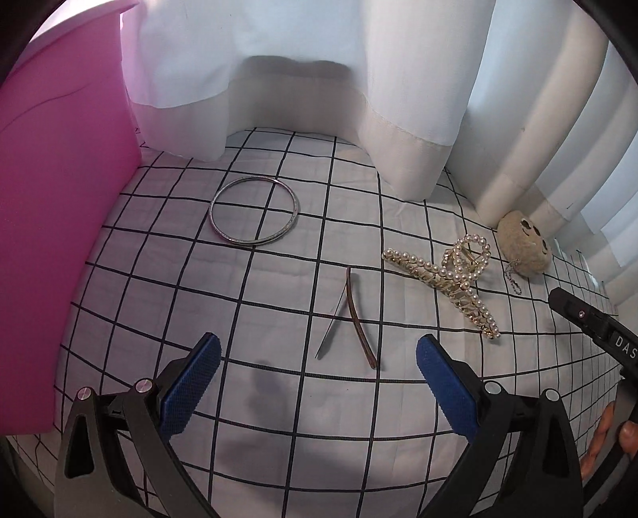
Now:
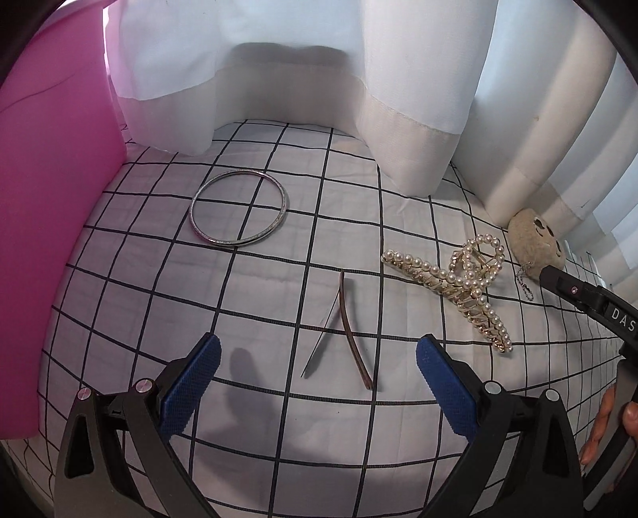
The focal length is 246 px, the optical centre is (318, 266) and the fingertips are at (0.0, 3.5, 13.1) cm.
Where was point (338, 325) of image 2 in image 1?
[345, 313]
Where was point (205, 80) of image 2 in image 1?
[221, 91]
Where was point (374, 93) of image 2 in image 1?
[374, 107]
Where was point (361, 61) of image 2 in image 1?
[363, 76]
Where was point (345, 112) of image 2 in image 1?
[348, 123]
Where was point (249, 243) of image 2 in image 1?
[265, 242]
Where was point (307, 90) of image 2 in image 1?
[313, 101]
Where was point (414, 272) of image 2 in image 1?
[411, 267]
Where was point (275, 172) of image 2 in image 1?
[286, 179]
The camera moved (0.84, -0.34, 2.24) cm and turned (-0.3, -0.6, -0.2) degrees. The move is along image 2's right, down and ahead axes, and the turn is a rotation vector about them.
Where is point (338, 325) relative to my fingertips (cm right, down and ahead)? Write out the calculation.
In image 1: (345, 313)
Lens distortion: small
With the camera's turn undone = (345, 313) rotated by (0.3, 0.6, 0.2) degrees = (347, 312)
Shift in y = 312 - 325 = -13 px
Pixels from centre = 312 - 266 = 46 px
Depth = (focal length · move down - pixels from centre · move ahead) / shift = (246 · (-0.34) - 46 · 2.24) / (-13) = (-83.64 - 103.04) / (-13) = -186.68 / (-13) = 14.4 cm
Right of the camera = (x - centre x) · depth / focal length = (338 - 318) · 14.4 / 246 = 1.2 cm
Down from the camera = (y - centre y) · depth / focal length = (325 - 266) · 14.4 / 246 = 3.5 cm
Offset = (right, down, depth) - fingertips = (1.2, 3.5, 14.4) - (0.0, 3.5, 13.1) = (1.2, 0.0, 1.3) cm
Between the fingers? maybe
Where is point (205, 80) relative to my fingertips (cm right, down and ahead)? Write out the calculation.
In image 1: (221, 91)
Lens distortion: too large to triangulate
Depth by eye ≈ 14.1 cm
Right of the camera ≈ -9.2 cm
Down from the camera ≈ -15.2 cm
Offset = (right, down, depth) - fingertips = (-9.2, -15.2, 14.1) - (0.0, 3.5, 13.1) = (-9.2, -18.7, 1.0) cm
Between the fingers? no
